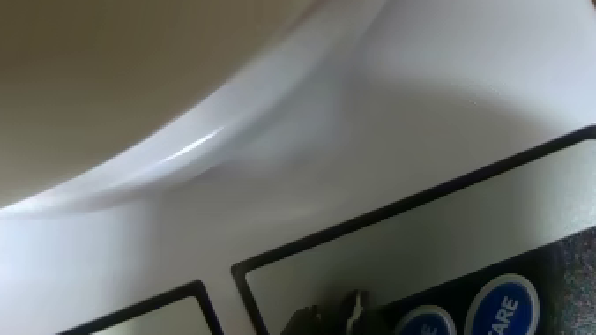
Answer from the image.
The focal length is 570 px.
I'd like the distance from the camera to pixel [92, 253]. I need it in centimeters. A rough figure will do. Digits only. 10
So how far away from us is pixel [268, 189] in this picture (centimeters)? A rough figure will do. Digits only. 10
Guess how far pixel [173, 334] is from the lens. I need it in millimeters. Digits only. 100
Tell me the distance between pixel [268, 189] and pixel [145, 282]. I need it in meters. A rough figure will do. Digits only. 0.03
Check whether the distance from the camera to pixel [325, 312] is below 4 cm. Nope.
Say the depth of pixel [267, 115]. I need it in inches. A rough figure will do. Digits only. 4
